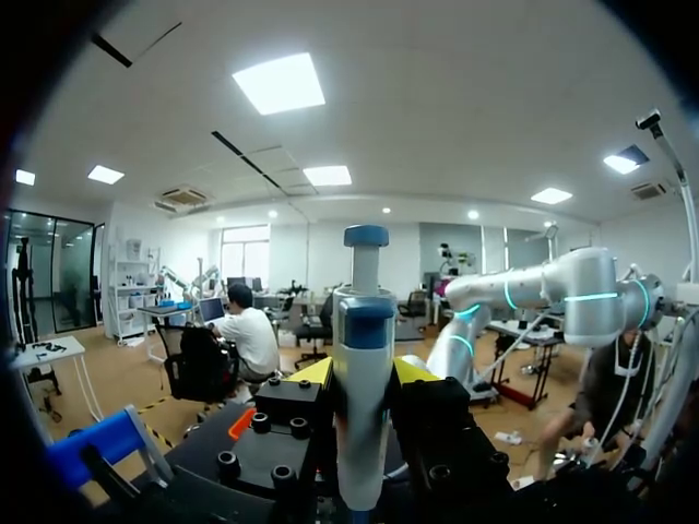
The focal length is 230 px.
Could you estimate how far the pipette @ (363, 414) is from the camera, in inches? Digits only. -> 3.1
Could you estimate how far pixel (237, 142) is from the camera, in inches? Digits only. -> 76.2
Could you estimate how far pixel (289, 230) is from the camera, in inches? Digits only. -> 210.8
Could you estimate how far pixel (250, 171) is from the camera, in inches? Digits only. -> 106.3
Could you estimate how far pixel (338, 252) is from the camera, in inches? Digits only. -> 208.8
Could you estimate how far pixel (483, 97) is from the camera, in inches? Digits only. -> 49.6
